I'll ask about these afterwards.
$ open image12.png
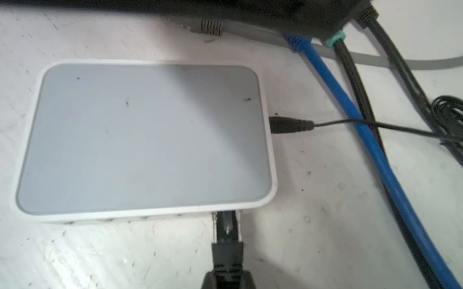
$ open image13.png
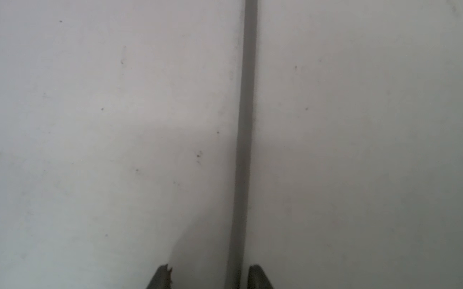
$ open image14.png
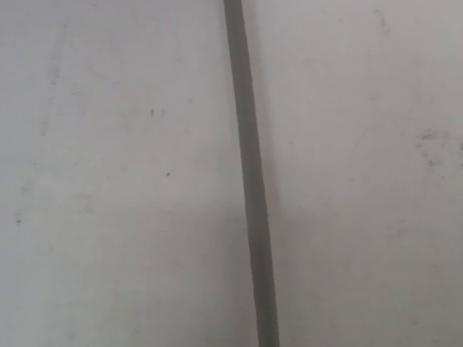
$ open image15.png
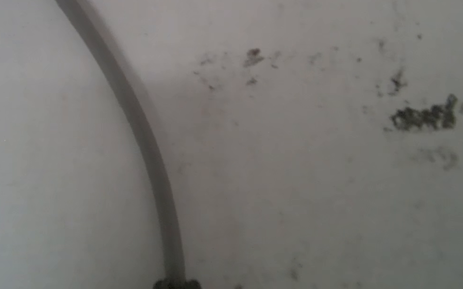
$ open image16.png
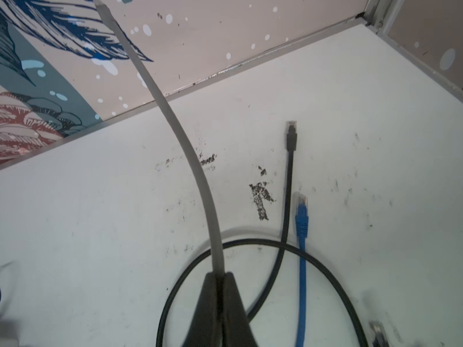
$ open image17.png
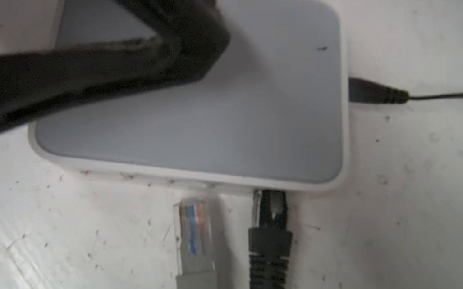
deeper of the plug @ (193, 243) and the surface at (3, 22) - the surface at (3, 22)
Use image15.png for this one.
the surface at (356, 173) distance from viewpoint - 4.6 in
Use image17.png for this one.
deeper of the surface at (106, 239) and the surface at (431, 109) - the surface at (431, 109)
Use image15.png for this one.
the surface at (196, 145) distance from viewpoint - 4.2 in
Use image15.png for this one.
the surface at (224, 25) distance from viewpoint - 4.5 in
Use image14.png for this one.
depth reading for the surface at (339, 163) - 4.9 in
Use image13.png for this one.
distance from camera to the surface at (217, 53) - 4.6 in
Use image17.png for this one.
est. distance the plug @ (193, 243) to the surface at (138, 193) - 1.3 in
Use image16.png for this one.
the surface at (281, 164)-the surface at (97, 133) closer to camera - the surface at (281, 164)
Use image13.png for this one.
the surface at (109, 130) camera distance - 4.1 in
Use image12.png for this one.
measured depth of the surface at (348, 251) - 4.6 in
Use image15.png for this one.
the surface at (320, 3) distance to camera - 4.8 in
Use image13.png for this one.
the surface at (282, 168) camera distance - 4.4 in
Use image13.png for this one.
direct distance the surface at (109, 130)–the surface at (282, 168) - 3.2 in
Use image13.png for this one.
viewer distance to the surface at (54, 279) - 3.6 in
